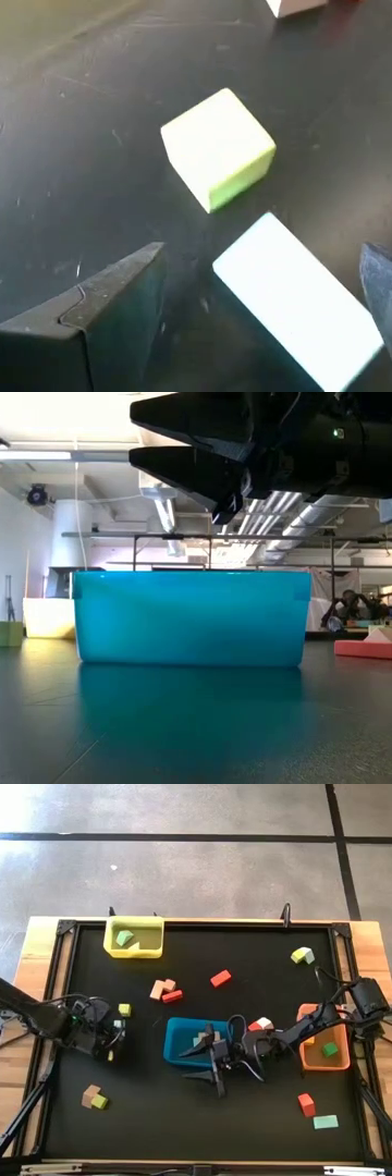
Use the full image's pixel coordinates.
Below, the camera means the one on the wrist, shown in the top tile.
1. In which lateral direction, left or right, does the lime cube located at [218, 147] sit relative to the gripper?
Left.
2. Tell me which way, left or right, the TCP should go for the pale green bar located at [296, 299].
Right.
3. Distance from the jaw tips to the lime cube located at [218, 147] along the approach axis, in metres? Roughly is fine.
0.02 meters.
4. To get the pale green bar located at [296, 299] straight ahead of the gripper, up or down in its camera view?
Down.
